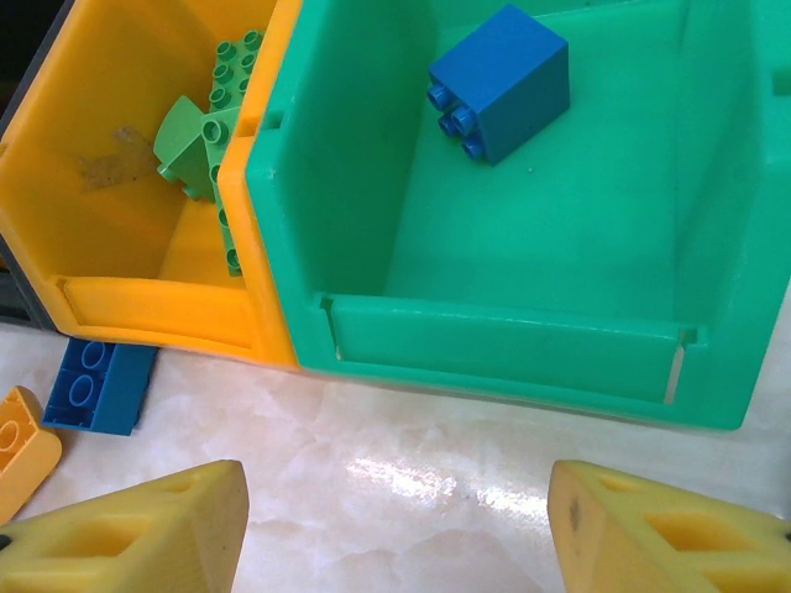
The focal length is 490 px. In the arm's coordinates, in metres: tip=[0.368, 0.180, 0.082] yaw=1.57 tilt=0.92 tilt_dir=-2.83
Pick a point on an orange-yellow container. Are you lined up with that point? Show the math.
Orange-yellow container: pixel (119, 253)
Where the gripper would land if it went straight down: (481, 496)
Offset right in the image: about -0.147 m
Offset up in the image: about 0.102 m
Image right, in the arm's axes = (cos(yaw), sin(yaw)) = (cos(1.57), sin(1.57)) = (0.001, 1.000)
Image up, in the arm's axes = (-sin(yaw), cos(yaw)) = (-1.000, 0.001)
Move = offset right * image right + offset up * image up = -0.147 * (0.001, 1.000) + 0.102 * (-1.000, 0.001) = (-0.102, -0.147) m
Target = tip + move = (0.368, 0.180) + (-0.102, -0.147) = (0.266, 0.033) m
Length of the move = sqrt((-0.102)^2 + (-0.147)^2) = 0.179 m
Lined up (within 0.02 m)? 0.179 >= 0.02, so no
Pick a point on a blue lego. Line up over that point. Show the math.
Blue lego: pixel (498, 89)
Where the gripper would land if it went straight down: (481, 496)
Offset right in the image: about 0.024 m
Offset up in the image: about 0.127 m
Image right, in the arm's axes = (cos(yaw), sin(yaw)) = (cos(1.57), sin(1.57)) = (0.001, 1.000)
Image up, in the arm's axes = (-sin(yaw), cos(yaw)) = (-1.000, 0.001)
Move = offset right * image right + offset up * image up = 0.024 * (0.001, 1.000) + 0.127 * (-1.000, 0.001) = (-0.127, 0.024) m
Target = tip + move = (0.368, 0.180) + (-0.127, 0.024) = (0.241, 0.204) m
Length of the move = sqrt((-0.127)^2 + 0.024^2) = 0.129 m
Lined up to begin with (within 0.02 m)? 0.129 >= 0.02, so no
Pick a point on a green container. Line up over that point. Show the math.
Green container: pixel (597, 272)
Where the gripper would land if it went straight down: (481, 496)
Offset right in the image: about 0.045 m
Offset up in the image: about 0.069 m
Image right, in the arm's axes = (cos(yaw), sin(yaw)) = (cos(1.57), sin(1.57)) = (0.001, 1.000)
Image up, in the arm's axes = (-sin(yaw), cos(yaw)) = (-1.000, 0.001)
Move = offset right * image right + offset up * image up = 0.045 * (0.001, 1.000) + 0.069 * (-1.000, 0.001) = (-0.069, 0.045) m
Target = tip + move = (0.368, 0.180) + (-0.069, 0.045) = (0.299, 0.225) m
Length of the move = sqrt((-0.069)^2 + 0.045^2) = 0.082 m
Lined up to begin with (within 0.02 m)? 0.082 >= 0.02, so no
